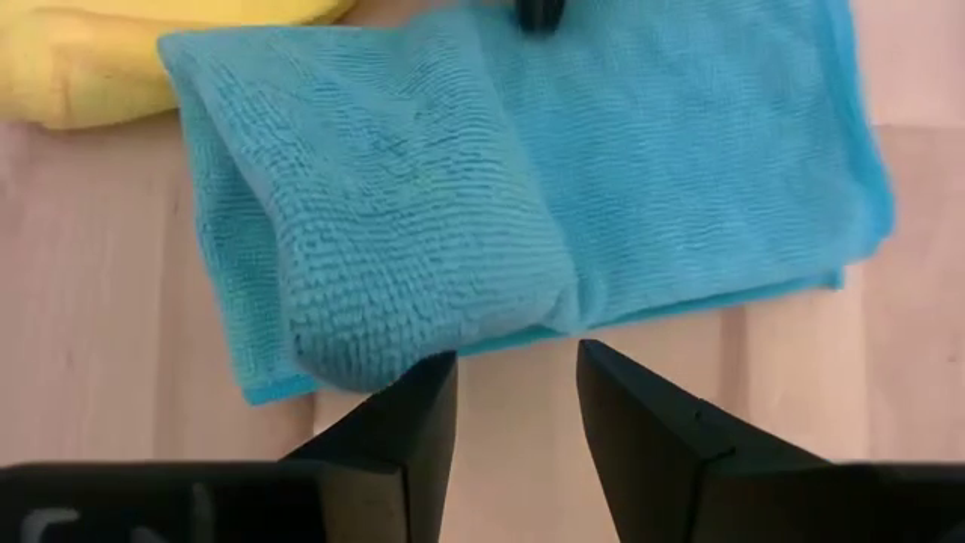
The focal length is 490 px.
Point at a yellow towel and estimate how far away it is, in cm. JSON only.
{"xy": [82, 73], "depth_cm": 14.1}
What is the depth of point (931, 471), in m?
0.036
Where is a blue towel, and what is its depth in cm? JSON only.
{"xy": [480, 187], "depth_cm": 12.0}
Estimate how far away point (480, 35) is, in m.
0.149
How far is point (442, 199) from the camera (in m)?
0.116
